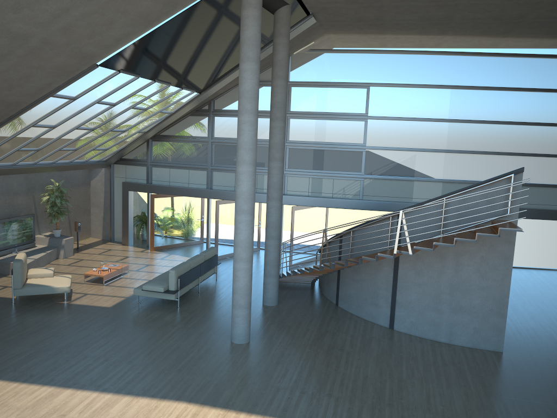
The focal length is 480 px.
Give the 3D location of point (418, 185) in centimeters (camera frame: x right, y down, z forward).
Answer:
(424, -72, 1459)

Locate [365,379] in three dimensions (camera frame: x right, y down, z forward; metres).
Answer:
(1.47, 2.88, 8.17)

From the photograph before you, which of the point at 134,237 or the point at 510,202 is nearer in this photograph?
the point at 510,202

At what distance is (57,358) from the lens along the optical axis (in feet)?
27.7

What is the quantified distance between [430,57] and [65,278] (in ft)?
38.2

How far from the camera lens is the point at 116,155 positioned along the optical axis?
16511 millimetres

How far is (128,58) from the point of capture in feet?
31.6

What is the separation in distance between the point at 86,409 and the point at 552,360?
27.4 feet

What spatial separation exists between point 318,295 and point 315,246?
3.77m

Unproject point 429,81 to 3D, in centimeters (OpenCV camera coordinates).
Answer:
(446, -375, 1419)

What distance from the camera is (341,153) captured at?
582 inches

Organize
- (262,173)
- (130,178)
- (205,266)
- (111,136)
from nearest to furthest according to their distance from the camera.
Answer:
1. (205,266)
2. (111,136)
3. (262,173)
4. (130,178)

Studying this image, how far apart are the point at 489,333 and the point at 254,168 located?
565cm

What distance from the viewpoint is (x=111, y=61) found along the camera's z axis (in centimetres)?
945

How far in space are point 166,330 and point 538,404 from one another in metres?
6.81

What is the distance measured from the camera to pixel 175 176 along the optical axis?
53.9 feet

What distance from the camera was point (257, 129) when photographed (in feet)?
29.3

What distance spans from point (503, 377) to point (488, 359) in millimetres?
738

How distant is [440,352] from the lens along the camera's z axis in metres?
9.38

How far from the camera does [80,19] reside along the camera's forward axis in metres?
7.59

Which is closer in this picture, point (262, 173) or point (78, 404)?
point (78, 404)

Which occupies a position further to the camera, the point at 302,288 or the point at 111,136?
the point at 111,136

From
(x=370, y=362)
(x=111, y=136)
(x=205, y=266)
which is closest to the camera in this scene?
(x=370, y=362)
